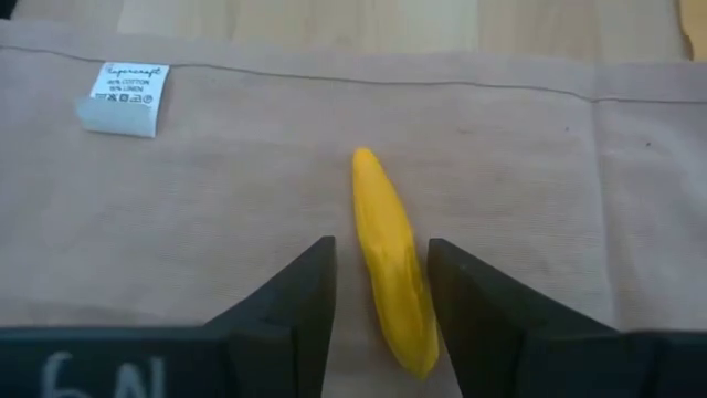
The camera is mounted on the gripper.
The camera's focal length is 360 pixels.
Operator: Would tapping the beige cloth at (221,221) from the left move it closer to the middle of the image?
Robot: yes
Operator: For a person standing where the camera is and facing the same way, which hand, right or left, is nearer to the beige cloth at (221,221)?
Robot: left
